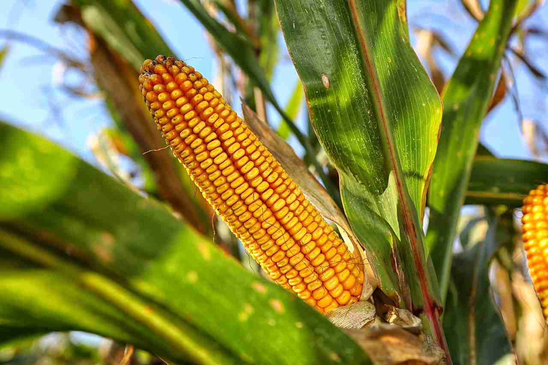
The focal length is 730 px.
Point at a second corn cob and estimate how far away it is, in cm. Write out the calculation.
Location: (248, 187)
Edge pixels: (146, 62), (347, 303)
Size in pixels = √((347 - 146)² + (303 - 62)²) = 314 px
Real size ≈ 18.0 cm
Depth = focal length · real size / size in pixels = 730 · 18.0 / 314 = 41.8 cm
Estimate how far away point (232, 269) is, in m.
0.300
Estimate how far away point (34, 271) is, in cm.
29.2
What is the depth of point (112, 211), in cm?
28.5
